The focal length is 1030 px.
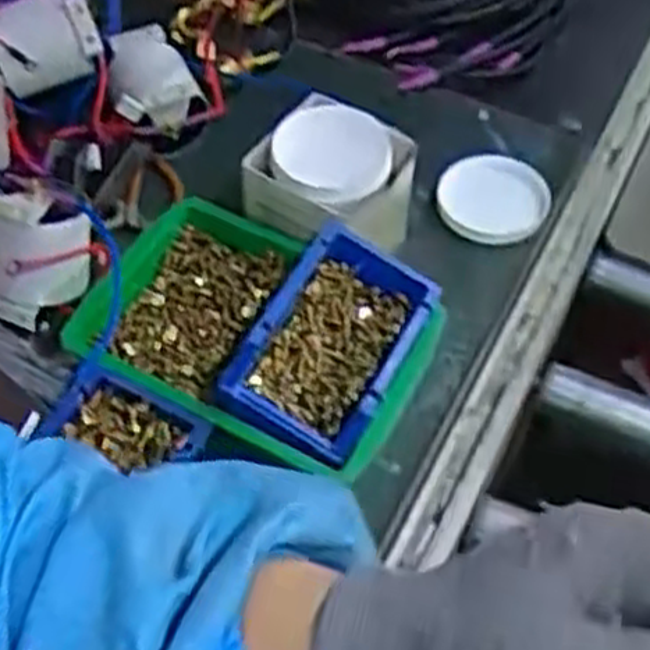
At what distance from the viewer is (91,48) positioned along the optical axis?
0.885 meters

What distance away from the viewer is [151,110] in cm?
88.7

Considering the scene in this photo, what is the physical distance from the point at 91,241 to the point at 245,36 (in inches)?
13.85

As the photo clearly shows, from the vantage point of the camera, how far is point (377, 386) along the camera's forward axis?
0.702 metres

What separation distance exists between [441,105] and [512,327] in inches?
10.06

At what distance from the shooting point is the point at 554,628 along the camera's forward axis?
27.9 centimetres

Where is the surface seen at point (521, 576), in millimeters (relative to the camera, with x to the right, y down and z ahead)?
(55, 70, 288)

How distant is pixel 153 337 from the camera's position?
2.601 feet

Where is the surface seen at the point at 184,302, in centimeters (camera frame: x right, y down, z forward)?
(-11.1, -1.7, 81.6)

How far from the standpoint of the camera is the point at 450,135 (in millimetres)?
964

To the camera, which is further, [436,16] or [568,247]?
[436,16]

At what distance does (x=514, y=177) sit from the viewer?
3.088 feet

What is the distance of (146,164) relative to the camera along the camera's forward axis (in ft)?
3.147

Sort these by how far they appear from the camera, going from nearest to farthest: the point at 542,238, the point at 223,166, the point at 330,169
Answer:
1. the point at 330,169
2. the point at 542,238
3. the point at 223,166

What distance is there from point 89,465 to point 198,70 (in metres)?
0.648

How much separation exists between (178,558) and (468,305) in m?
0.568

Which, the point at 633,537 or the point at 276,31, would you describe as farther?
the point at 276,31

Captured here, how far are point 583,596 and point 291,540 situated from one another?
0.110m

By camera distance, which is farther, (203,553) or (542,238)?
(542,238)

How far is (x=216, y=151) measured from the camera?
40.10 inches

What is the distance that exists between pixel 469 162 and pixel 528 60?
7.65 inches

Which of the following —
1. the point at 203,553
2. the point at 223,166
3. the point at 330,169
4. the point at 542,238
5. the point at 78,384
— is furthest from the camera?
the point at 223,166

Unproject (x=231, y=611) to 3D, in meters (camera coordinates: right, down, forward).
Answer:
(-0.030, 0.092, 0.331)
